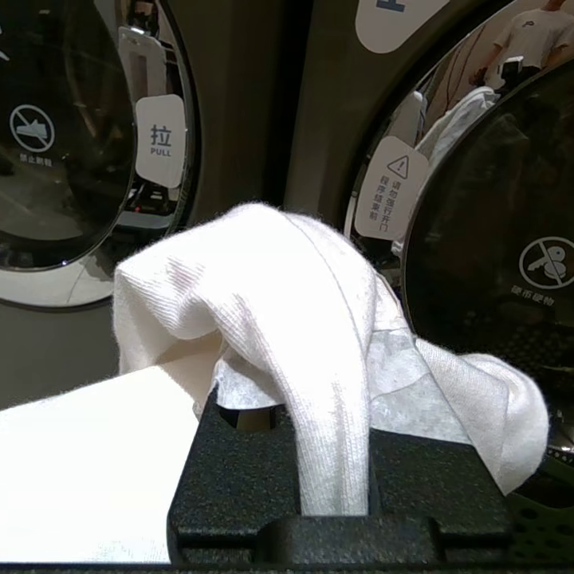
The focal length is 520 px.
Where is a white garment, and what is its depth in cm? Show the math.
Location: (537, 33)
Endpoints: (499, 35), (571, 40)
Size in the image = √((571 - 499)² + (40 - 35)²) = 72 px
True size ≈ 5.1 cm
Distance = focal length × true size / size in the image = 520 × 5.1 / 72 = 36.8 cm
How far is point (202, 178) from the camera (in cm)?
56.4
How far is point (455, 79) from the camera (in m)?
0.413
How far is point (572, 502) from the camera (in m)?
0.562
